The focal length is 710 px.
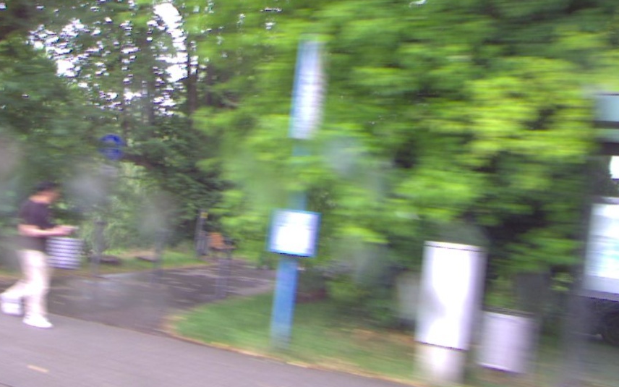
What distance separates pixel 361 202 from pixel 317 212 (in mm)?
2186

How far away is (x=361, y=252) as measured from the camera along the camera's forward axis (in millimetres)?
8163

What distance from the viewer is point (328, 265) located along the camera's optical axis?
945 centimetres

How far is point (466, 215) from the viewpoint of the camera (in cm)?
928

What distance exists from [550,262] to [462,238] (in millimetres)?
949

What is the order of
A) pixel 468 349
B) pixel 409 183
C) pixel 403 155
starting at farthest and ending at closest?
pixel 403 155 → pixel 409 183 → pixel 468 349

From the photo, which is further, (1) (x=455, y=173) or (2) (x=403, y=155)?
(2) (x=403, y=155)

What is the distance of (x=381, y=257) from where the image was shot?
9233 millimetres

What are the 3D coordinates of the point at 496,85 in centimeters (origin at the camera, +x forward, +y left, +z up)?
(829, -197, 111)

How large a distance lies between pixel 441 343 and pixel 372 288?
2.05m

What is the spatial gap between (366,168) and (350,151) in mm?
376

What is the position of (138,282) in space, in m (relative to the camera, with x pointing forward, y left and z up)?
(13.70, 3.36, -1.68)

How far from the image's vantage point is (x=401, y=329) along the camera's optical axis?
928 centimetres

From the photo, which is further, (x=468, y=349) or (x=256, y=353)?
(x=468, y=349)

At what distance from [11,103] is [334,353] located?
822 cm

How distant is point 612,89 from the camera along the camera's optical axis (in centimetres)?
791

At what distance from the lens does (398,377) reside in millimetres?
7465

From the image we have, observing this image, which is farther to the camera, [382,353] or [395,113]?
[395,113]

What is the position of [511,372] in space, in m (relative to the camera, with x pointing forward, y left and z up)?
(6.91, -1.80, -1.57)

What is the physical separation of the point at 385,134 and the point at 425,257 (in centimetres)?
165

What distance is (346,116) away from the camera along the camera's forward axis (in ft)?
28.3

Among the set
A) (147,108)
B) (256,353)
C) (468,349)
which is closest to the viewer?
(256,353)

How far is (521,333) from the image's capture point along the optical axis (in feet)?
22.6
